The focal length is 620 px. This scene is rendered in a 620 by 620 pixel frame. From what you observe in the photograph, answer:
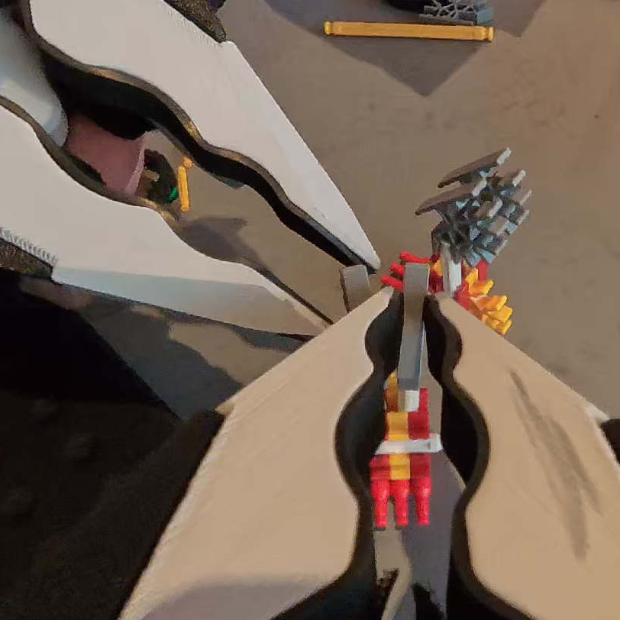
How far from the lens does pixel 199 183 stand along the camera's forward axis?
29.6cm

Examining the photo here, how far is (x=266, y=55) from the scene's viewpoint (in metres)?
0.338

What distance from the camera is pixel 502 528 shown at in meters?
0.071

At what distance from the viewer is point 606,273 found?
217 mm

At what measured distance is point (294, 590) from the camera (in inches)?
2.68

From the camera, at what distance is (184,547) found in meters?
0.076
